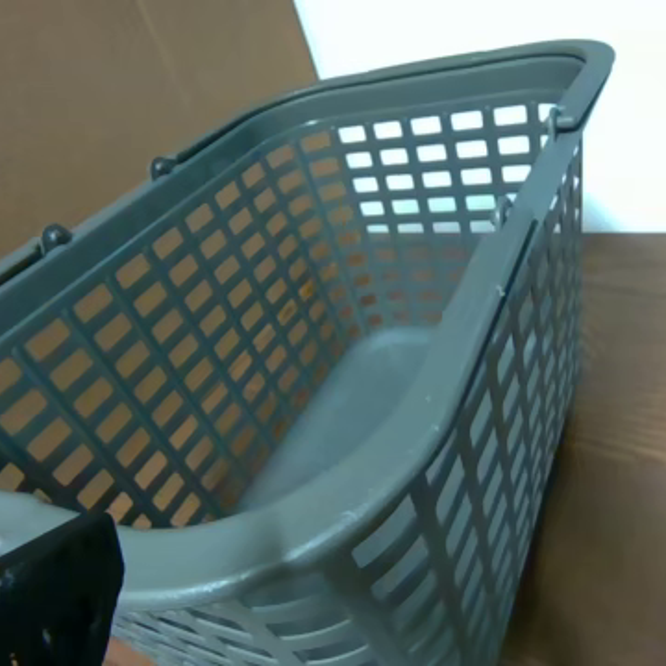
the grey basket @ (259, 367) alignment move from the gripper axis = left 115 mm, then down 167 mm
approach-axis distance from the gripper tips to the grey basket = 355 mm
